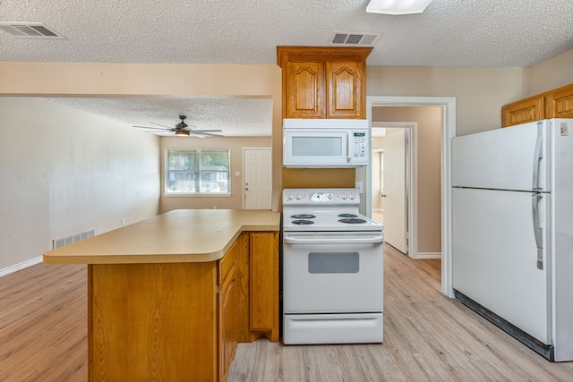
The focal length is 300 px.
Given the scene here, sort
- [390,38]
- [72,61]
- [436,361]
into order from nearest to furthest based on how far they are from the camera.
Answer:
[436,361]
[390,38]
[72,61]

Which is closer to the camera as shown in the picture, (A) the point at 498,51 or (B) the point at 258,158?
(A) the point at 498,51

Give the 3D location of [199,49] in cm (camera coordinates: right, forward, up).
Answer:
(-76, 263, 123)

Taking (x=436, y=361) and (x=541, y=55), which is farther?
(x=541, y=55)

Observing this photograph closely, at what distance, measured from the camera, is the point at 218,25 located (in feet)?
7.24

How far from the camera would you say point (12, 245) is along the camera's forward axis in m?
3.71

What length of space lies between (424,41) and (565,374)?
97.1 inches

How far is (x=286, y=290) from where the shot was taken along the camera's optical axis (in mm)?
2115

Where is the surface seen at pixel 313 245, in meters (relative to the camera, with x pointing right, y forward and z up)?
(0.19, 2.08, -0.37)

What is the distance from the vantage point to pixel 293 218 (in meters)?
2.43

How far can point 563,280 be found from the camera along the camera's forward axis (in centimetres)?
194

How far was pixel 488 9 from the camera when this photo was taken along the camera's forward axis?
1.99 meters

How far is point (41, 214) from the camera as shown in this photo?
162 inches

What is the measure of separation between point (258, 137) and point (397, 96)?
5401 mm

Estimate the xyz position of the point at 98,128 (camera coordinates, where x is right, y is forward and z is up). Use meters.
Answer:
(-3.34, 5.37, 1.11)

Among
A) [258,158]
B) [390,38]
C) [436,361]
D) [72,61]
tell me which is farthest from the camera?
[258,158]

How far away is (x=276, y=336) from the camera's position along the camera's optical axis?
220cm

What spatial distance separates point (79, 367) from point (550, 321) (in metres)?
3.01

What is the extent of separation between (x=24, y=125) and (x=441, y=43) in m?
4.87

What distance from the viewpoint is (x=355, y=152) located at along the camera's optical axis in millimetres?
2449

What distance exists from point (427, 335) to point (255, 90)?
2.58 metres

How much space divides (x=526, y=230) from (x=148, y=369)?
2473mm

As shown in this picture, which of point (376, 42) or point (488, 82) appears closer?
point (376, 42)
